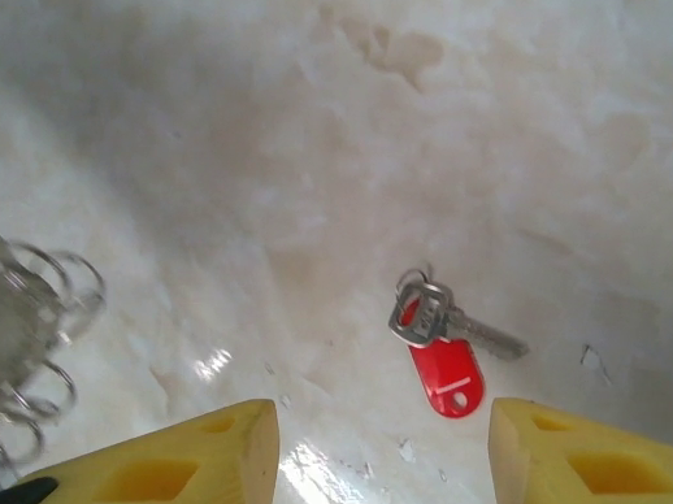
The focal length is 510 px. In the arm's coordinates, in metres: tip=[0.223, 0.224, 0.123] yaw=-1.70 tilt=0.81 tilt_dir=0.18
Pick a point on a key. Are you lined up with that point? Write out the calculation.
Key: at (425, 316)
Where the gripper would land if lowered vertically: (469, 409)
Error right in the image ~ -0.016 m
Error up in the image ~ 0.036 m
Image right, in the arm's axes = (cos(yaw), sin(yaw)) = (cos(-1.70), sin(-1.70)) = (-0.129, -0.992)
Image up, in the arm's axes = (-sin(yaw), cos(yaw)) = (0.992, -0.129)
Move = error right * image right + error up * image up = -0.016 * (-0.129, -0.992) + 0.036 * (0.992, -0.129) = (0.038, 0.011) m
Goal = tip + move = (0.223, 0.224) + (0.038, 0.011) = (0.261, 0.235) m
Distance to move = sqrt(0.038**2 + 0.011**2) = 0.040 m
Lined up (within 0.02 m)? 0.040 >= 0.02, so no
